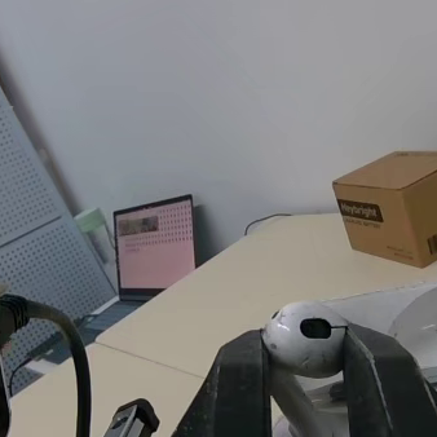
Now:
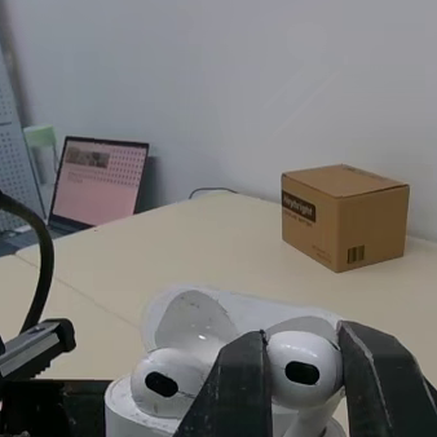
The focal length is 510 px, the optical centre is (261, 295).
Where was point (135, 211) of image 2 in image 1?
[196, 263]
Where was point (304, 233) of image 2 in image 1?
[374, 236]
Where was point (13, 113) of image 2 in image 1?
[61, 205]
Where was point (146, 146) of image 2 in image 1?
[190, 197]
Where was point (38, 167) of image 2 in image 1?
[96, 248]
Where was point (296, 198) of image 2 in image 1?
[355, 203]
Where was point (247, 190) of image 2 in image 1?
[300, 209]
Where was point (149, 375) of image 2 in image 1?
moved
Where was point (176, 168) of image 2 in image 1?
[224, 210]
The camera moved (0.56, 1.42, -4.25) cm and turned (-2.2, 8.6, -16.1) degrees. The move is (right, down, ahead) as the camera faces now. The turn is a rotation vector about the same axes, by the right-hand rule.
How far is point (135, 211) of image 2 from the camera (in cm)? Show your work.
Match in image 1: (196, 263)
Lens distortion: small
With the camera's turn undone = (196, 263) rotated by (2.2, -8.6, 16.1) degrees = (131, 214)
Parallax in x = 131 − 135 = -4 px, too small to triangulate
Depth by eye ≈ 106.8 cm
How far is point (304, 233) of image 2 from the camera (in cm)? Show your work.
Match in image 1: (374, 236)
Lens distortion: small
With the camera's turn undone = (374, 236) rotated by (2.2, -8.6, 16.1) degrees = (311, 240)
Parallax in x = 311 − 304 = 7 px, too small to triangulate
Depth by eye ≈ 65.5 cm
